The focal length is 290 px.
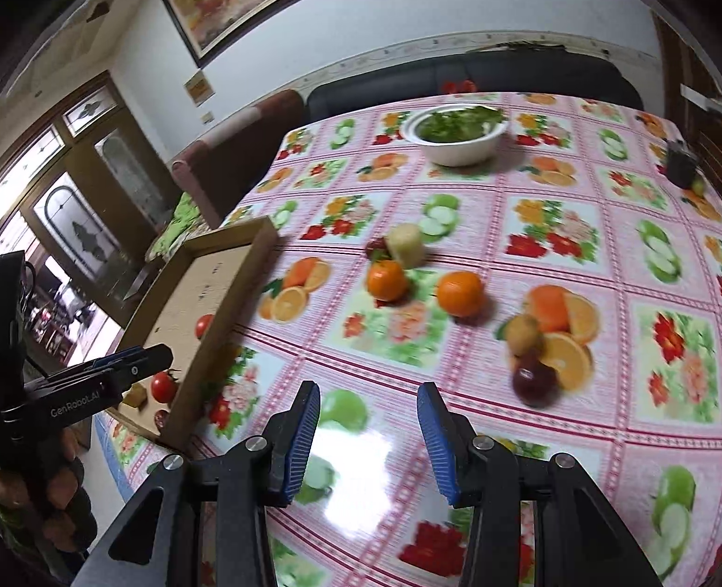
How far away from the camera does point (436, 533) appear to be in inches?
4.47

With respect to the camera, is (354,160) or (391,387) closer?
(391,387)

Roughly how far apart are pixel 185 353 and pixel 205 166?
1279 millimetres

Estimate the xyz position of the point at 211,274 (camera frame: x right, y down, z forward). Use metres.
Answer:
(-0.218, -0.030, 0.380)

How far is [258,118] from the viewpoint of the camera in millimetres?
1379

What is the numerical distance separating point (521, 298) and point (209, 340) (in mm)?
278

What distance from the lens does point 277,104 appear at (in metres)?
1.48

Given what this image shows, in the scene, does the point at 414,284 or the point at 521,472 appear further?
the point at 414,284

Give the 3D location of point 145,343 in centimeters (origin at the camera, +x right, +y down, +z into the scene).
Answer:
(-32.2, 6.7, 33.7)

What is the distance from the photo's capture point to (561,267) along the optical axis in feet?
0.66

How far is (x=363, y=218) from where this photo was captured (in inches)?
13.39

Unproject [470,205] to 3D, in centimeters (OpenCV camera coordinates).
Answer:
(11.9, -9.8, 28.9)

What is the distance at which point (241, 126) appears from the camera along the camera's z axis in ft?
4.28

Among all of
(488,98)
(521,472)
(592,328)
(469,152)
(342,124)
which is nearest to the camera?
(521,472)

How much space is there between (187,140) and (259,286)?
3087 millimetres

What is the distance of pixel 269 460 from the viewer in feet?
0.23

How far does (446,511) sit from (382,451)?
0.186 feet

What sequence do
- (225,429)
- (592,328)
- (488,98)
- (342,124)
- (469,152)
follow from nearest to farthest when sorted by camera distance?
(592,328)
(225,429)
(469,152)
(488,98)
(342,124)

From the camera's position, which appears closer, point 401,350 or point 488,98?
point 401,350

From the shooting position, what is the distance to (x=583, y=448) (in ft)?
0.37

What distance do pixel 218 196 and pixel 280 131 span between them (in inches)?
23.53

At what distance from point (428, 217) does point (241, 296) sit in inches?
8.79

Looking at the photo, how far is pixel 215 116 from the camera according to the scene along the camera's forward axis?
197.9 centimetres
